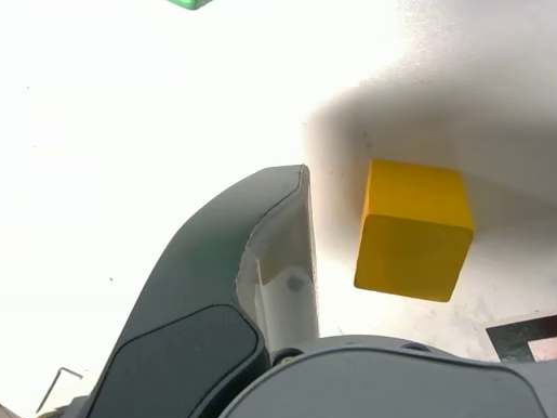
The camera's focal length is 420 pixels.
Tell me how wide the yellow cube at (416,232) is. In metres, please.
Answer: 0.040 metres
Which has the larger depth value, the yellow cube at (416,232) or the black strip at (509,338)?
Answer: the black strip
